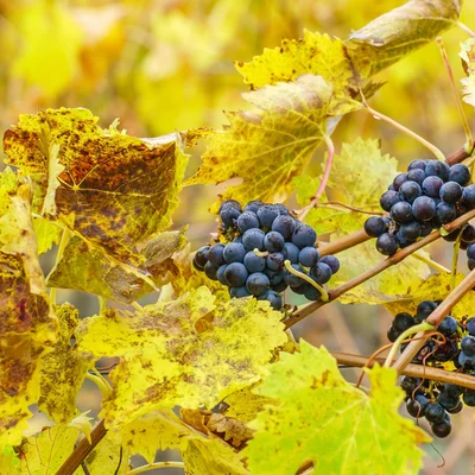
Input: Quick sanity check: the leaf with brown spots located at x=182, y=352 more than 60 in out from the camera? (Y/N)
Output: N
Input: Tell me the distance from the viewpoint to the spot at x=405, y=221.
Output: Its depth is about 73.5 cm.
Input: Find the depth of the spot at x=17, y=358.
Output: Maybe 66.1 cm.
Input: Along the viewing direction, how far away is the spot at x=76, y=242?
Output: I'd estimate 72.2 cm.
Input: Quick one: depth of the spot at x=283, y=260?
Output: I'd estimate 71.6 cm.
